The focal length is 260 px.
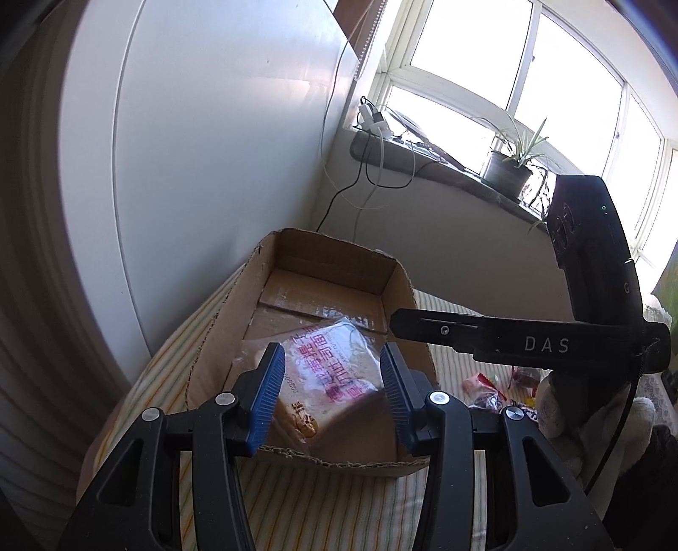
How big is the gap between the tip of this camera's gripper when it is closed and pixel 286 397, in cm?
5.7

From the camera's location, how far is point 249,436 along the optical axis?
6.6cm

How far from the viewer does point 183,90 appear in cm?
11.8

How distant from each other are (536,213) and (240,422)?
0.88m

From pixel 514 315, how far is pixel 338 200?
27.64 inches

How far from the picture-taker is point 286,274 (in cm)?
34.0

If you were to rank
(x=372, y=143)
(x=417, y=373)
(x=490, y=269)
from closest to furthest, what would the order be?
(x=417, y=373), (x=372, y=143), (x=490, y=269)

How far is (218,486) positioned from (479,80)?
1.66 metres

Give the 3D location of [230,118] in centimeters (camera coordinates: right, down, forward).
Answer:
(-9.4, -14.9, 19.0)

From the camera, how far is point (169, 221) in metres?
0.17

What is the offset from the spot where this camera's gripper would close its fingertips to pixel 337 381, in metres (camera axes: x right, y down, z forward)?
(0.002, 0.040, 0.056)

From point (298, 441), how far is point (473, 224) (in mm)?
692

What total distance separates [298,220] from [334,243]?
0.29 m

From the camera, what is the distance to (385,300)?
34.1cm

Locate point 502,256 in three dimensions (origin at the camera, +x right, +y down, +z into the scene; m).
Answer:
(0.500, -0.076, 0.659)

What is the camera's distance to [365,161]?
60.9 centimetres

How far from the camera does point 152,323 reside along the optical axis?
0.19 metres

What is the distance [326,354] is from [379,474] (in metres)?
0.10

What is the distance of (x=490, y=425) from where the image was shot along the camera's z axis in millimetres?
61

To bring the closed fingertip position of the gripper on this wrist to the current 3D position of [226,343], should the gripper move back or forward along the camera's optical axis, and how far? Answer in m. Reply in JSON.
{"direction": "forward", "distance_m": 0.064}

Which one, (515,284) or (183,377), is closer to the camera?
(183,377)

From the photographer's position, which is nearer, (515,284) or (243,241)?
(243,241)

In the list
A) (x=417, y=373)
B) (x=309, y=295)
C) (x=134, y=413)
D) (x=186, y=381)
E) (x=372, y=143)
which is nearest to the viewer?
(x=417, y=373)

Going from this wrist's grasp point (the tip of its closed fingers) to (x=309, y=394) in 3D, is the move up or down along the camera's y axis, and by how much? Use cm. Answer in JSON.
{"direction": "down", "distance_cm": 4.3}

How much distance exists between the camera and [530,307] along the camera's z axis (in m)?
0.72

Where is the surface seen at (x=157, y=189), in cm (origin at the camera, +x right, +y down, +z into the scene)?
(-12.5, -6.6, 14.5)

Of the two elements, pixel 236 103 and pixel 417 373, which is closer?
pixel 417 373
